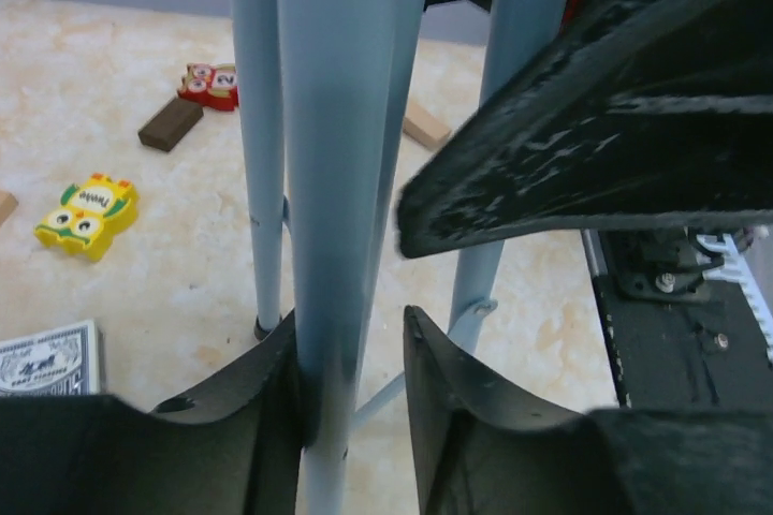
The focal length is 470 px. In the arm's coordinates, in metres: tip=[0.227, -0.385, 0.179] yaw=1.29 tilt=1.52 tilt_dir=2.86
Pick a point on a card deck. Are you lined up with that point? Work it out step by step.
Card deck: at (41, 359)
Where the gripper would land if lowered vertically: (352, 455)
Gap right in the picture ≈ -0.192 m
Gap up in the picture ≈ 0.046 m
Picture right, in the arm's axes = (cos(yaw), sin(yaw)) = (cos(1.29), sin(1.29)) = (0.277, 0.961)
Picture up, in the arm's axes = (-sin(yaw), cos(yaw)) = (-0.961, 0.277)
Move = gap right * picture right + gap up * picture up = -0.192 * (0.277, 0.961) + 0.046 * (-0.961, 0.277) = (-0.097, -0.172) m
Target = tip + move = (0.227, -0.385) + (-0.097, -0.172) = (0.130, -0.557) m
Length of the move = sqrt((-0.097)^2 + (-0.172)^2) = 0.197 m
Lined up (within 0.02 m)? 0.197 >= 0.02, so no
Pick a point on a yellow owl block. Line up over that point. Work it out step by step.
Yellow owl block: at (87, 215)
Where the gripper would land if lowered vertically: (352, 455)
Gap right in the picture ≈ -0.204 m
Gap up in the picture ≈ 0.163 m
Picture right, in the arm's axes = (cos(yaw), sin(yaw)) = (cos(1.29), sin(1.29)) = (0.277, 0.961)
Picture up, in the arm's axes = (-sin(yaw), cos(yaw)) = (-0.961, 0.277)
Move = gap right * picture right + gap up * picture up = -0.204 * (0.277, 0.961) + 0.163 * (-0.961, 0.277) = (-0.213, -0.151) m
Target = tip + move = (0.227, -0.385) + (-0.213, -0.151) = (0.014, -0.536) m
Length of the move = sqrt((-0.213)^2 + (-0.151)^2) = 0.261 m
Lined up before moving (within 0.02 m)? 0.261 >= 0.02, so no
